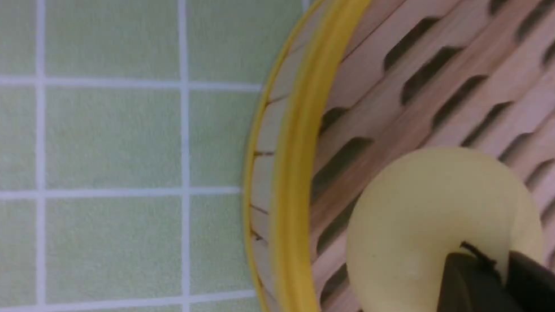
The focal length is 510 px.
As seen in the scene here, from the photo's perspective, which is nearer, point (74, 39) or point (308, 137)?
point (308, 137)

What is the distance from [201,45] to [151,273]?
0.288 ft

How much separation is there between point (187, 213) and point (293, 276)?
0.224ft

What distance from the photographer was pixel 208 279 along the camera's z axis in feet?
0.631

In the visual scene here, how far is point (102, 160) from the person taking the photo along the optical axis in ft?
0.609

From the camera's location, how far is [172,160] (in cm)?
19.2

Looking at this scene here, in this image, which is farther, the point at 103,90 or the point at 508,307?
the point at 103,90

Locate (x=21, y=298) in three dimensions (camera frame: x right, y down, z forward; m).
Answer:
(-0.088, 0.049, 0.176)

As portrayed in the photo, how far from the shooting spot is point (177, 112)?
193mm

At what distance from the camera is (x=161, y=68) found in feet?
0.633

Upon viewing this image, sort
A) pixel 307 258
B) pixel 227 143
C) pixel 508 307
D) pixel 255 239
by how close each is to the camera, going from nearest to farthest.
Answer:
pixel 508 307 < pixel 307 258 < pixel 255 239 < pixel 227 143

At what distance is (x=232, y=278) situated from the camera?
0.195 meters

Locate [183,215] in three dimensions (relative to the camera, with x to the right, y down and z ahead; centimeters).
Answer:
(-3.5, 2.2, 19.1)

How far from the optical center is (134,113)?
0.189m

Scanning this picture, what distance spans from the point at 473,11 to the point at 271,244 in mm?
121

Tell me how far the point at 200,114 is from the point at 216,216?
4.0 cm

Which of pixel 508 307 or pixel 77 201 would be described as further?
pixel 77 201

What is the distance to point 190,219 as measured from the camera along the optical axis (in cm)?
19.2

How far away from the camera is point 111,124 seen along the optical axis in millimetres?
187

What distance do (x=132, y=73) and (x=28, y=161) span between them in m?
0.047

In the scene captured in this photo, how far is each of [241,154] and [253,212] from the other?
29 mm

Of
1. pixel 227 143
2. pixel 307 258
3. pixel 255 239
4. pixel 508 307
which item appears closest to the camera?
pixel 508 307

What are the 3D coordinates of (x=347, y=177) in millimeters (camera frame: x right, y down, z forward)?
(24, 7, 174)
